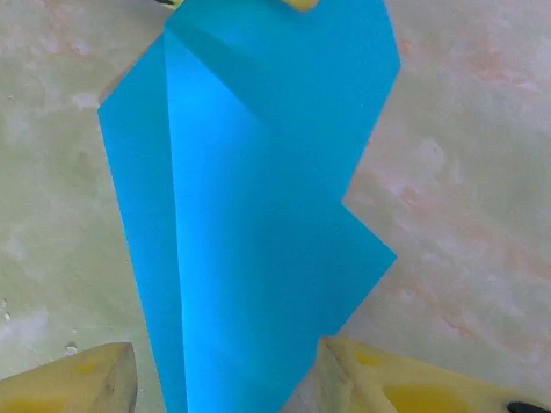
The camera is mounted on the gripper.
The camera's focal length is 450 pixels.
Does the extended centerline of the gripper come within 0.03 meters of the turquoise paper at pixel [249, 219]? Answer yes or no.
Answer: yes
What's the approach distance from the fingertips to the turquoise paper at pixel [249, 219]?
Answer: 0.040 meters from the fingertips.
